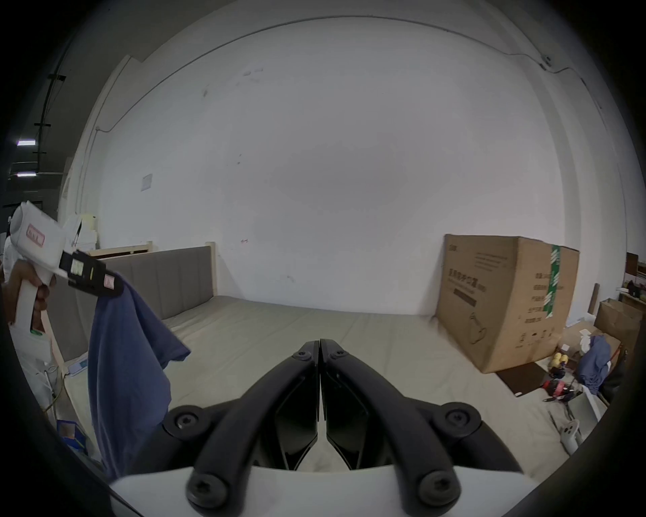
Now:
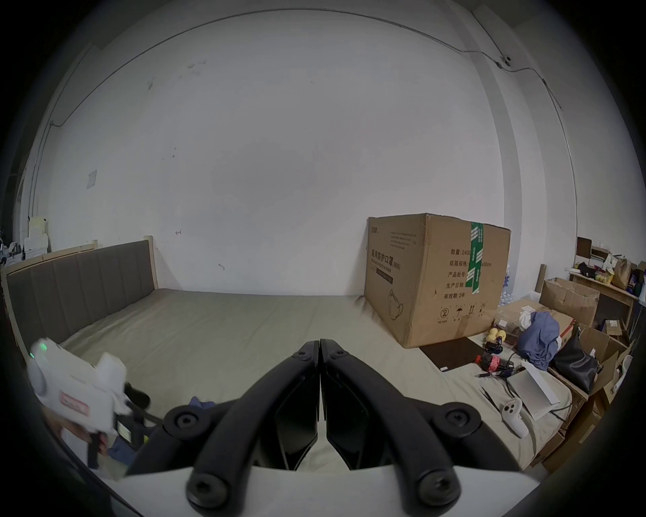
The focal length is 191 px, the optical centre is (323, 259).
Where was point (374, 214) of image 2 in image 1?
[452, 232]
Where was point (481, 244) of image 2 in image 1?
[558, 267]
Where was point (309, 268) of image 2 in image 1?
[383, 285]
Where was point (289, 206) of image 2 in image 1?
[365, 219]
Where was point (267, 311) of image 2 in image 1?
[342, 330]
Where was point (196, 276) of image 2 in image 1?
[261, 286]
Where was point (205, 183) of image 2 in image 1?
[274, 192]
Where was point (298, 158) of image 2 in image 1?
[374, 169]
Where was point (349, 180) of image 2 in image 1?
[426, 195]
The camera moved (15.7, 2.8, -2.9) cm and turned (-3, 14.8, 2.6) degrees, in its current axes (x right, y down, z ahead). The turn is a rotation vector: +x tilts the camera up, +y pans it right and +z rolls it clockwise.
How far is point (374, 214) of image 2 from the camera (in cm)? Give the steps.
Same point in image 1: (452, 232)
Lens distortion: too large to triangulate
Depth by eye ≈ 114.5 cm
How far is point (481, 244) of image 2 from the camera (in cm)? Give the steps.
Same point in image 1: (558, 267)
Lens distortion: too large to triangulate
Depth by eye ≈ 58.2 cm
